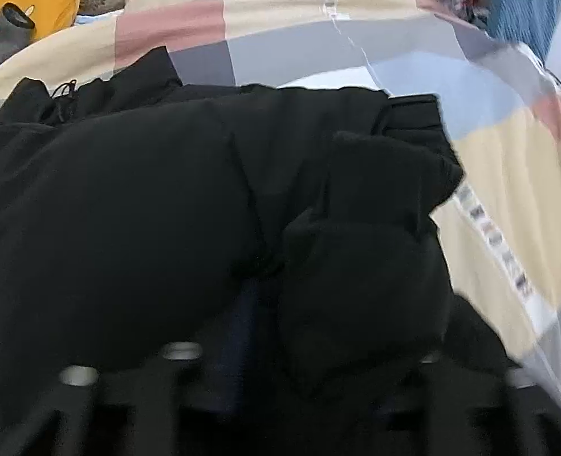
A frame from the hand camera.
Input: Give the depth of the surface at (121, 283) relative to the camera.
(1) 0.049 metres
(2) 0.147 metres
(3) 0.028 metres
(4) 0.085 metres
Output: 2
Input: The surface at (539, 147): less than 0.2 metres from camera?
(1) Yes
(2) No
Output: 2
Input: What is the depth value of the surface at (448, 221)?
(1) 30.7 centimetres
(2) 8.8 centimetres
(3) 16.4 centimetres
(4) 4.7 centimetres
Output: 1
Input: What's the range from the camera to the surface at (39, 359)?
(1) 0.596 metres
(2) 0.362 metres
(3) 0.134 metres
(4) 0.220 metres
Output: 3
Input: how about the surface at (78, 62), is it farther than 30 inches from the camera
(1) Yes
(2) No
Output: 2
